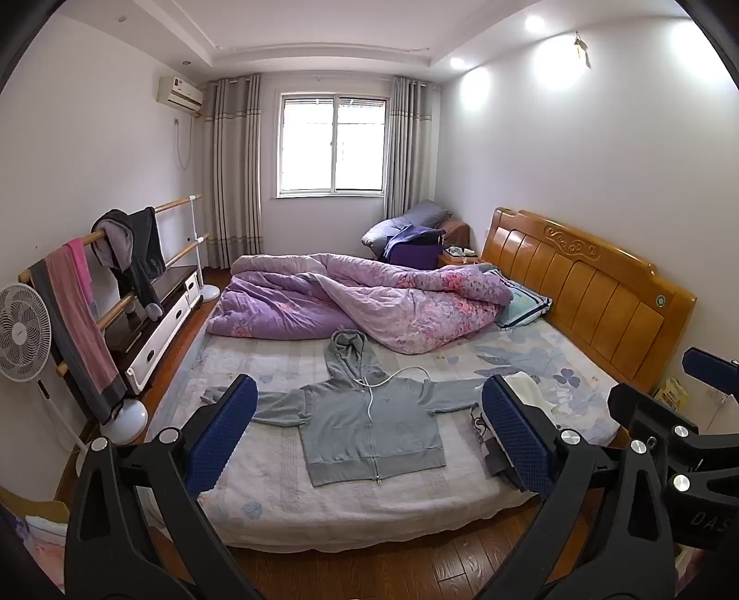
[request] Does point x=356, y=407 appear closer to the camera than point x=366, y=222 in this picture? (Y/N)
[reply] Y.
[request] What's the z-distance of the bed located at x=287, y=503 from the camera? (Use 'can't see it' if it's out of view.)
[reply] 62 centimetres.
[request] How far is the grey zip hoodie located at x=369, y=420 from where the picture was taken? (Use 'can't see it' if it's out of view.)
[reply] 95 centimetres.
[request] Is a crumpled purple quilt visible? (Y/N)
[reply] Y.
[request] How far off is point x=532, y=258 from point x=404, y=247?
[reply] 130 centimetres.
